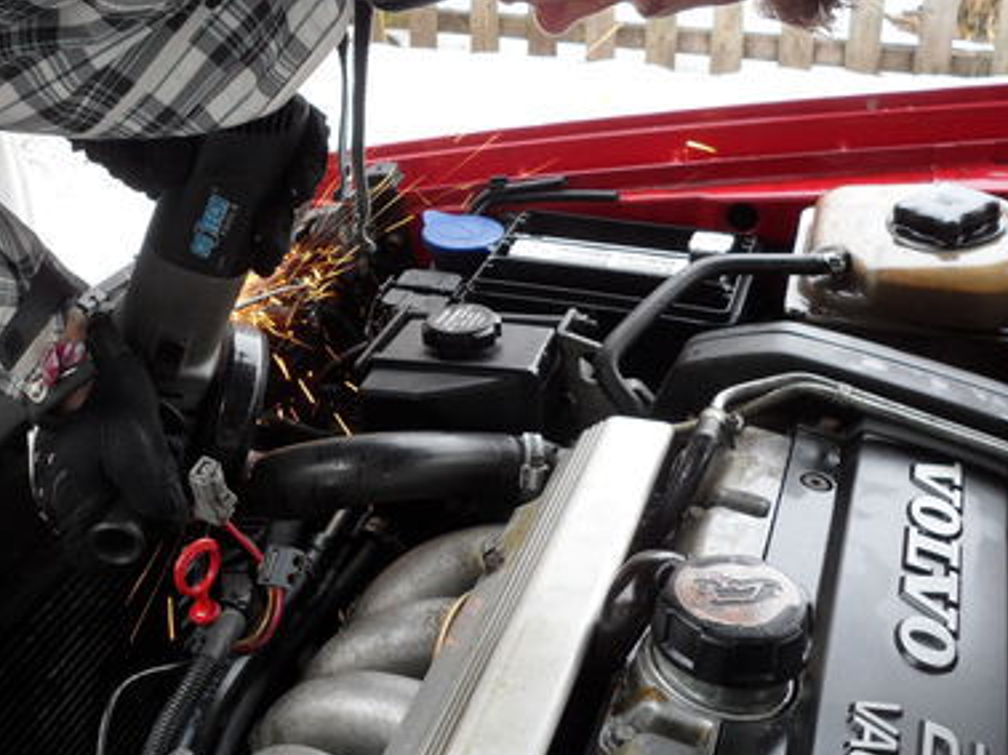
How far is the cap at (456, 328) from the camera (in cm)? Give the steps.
Edge pixels: (421, 331), (501, 331)
Physical span: about 5.5 cm
Apparent span = 501 - 421 = 80 px
Focal length: about 1330 px
Depth = focal length * physical span / apparent span = 1330 * 5.5 / 80 = 91.4 cm
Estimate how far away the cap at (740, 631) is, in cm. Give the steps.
Edge pixels: (651, 623), (811, 623)
Physical span: about 7.4 cm
Apparent span = 811 - 651 = 160 px
Depth = focal length * physical span / apparent span = 1330 * 7.4 / 160 = 61.5 cm
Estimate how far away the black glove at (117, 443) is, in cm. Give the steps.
Edge pixels: (95, 316), (169, 533)
Physical span: about 14.7 cm
Apparent span = sqrt((169 - 95)^2 + (533 - 316)^2) = 229 px
Depth = focal length * physical span / apparent span = 1330 * 14.7 / 229 = 85.4 cm
